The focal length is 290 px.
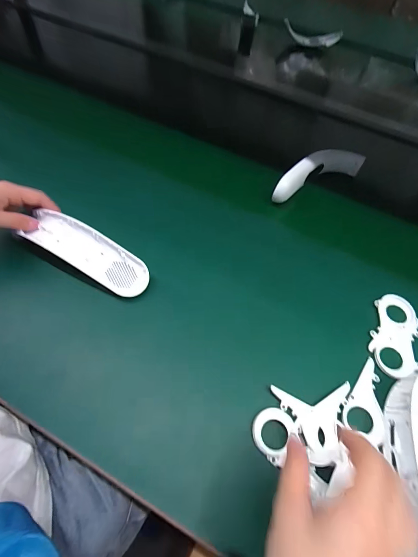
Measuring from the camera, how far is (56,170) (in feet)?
1.819

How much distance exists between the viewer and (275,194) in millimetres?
484

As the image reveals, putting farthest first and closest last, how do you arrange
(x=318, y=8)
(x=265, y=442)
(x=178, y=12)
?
(x=318, y=8) → (x=178, y=12) → (x=265, y=442)

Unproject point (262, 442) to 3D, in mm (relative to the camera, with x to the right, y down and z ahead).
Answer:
(53, 163, 291)

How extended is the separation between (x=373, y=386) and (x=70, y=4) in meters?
1.640

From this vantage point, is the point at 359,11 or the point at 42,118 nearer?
the point at 42,118

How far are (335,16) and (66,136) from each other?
1412 millimetres

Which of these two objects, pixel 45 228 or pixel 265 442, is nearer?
pixel 265 442

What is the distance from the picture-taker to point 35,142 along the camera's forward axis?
0.556 metres

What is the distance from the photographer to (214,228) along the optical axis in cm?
52.3

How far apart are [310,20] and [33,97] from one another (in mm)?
1376

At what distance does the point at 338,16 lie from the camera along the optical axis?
1285 mm

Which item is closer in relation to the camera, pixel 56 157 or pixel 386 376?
pixel 386 376

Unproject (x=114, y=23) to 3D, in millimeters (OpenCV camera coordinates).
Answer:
(-383, -1037, 1192)

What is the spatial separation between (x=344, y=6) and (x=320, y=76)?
0.957 feet

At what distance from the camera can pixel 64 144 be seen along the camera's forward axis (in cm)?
55.7

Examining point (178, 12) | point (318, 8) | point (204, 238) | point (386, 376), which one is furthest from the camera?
point (318, 8)

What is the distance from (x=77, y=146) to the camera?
566mm

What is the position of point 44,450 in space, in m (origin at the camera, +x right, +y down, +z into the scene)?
(-0.230, 0.242, 0.411)

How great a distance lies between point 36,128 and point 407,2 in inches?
60.86

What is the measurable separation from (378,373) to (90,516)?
393mm

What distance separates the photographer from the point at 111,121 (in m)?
0.588

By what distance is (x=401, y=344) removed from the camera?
1.194 feet
